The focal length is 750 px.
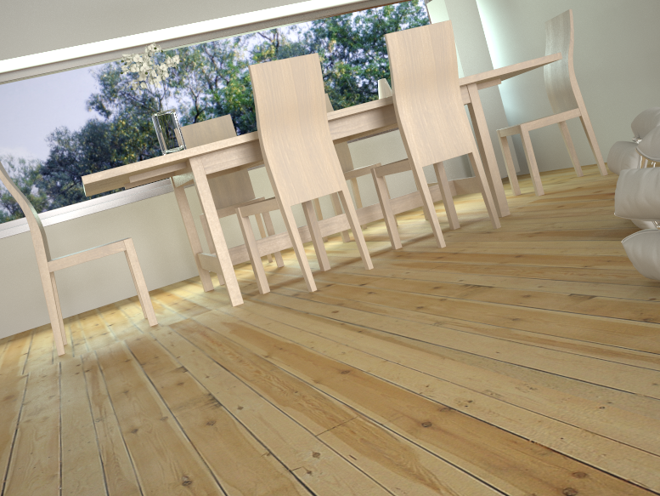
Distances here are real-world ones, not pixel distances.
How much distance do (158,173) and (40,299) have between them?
205 cm

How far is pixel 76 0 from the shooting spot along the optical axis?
524 cm

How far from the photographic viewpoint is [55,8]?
5.20 m

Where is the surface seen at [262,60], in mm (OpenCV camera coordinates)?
(-557, -1532, 6146)

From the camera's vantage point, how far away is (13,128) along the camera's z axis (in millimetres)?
5510

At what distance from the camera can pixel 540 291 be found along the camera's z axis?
2168mm

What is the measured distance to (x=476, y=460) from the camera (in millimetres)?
1209

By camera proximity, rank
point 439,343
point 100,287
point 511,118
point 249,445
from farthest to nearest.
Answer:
point 511,118, point 100,287, point 439,343, point 249,445

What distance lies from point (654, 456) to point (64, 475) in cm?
130

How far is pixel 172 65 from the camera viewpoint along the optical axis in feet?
12.9

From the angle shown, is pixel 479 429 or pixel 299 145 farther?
pixel 299 145

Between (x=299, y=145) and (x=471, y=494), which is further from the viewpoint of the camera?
(x=299, y=145)

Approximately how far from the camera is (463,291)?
8.08 ft

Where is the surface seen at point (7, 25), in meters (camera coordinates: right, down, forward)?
(-2.18, -1.50, 5.09)

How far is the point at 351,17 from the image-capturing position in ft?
21.0

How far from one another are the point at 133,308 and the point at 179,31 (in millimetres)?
2232

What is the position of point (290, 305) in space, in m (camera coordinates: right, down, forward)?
(-0.17, 0.24, 3.14)

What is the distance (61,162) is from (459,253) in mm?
3565

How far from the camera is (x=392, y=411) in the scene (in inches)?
60.8

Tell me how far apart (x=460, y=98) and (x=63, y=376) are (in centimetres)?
217

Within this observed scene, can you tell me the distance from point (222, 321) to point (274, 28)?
143 inches

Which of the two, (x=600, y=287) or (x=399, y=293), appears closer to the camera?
(x=600, y=287)

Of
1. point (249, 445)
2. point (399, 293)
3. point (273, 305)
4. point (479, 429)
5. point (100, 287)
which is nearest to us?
point (479, 429)
